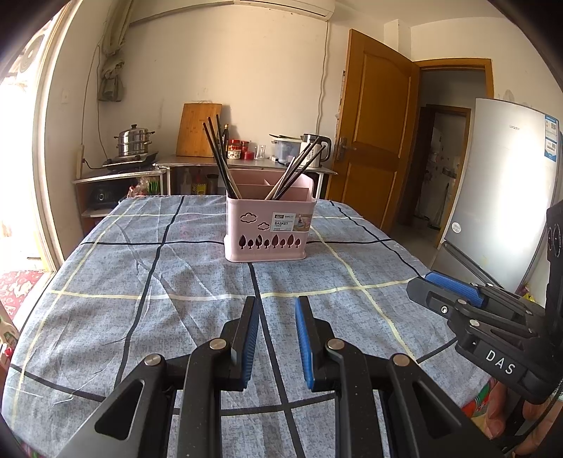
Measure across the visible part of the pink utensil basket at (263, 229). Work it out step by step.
True size ≈ 14.0 cm
Opposite edges: (227, 214), (311, 219)
Apparent size = √((311 - 227)² + (219 - 214)²) = 84 px
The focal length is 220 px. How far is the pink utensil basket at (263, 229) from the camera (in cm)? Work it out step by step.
Depth = focal length × true size / apparent size = 220 × 14.0 / 84 = 36.7 cm
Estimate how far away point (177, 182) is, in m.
1.452
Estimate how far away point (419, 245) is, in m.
2.410
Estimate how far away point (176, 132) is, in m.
1.397
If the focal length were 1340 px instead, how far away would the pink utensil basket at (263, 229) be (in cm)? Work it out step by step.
Depth = focal length × true size / apparent size = 1340 × 14.0 / 84 = 223.3 cm
